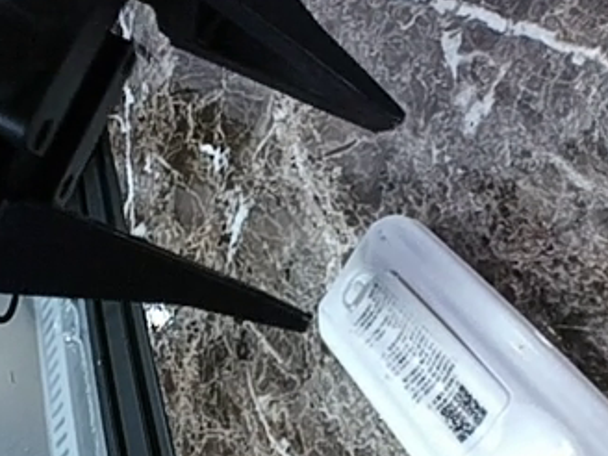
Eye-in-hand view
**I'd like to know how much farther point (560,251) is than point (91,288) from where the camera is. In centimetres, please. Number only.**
4.4

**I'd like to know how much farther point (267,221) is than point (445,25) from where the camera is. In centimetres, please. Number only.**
4.8

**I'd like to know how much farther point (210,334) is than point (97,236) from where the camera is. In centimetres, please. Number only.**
15.3

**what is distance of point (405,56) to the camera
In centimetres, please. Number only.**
23.3

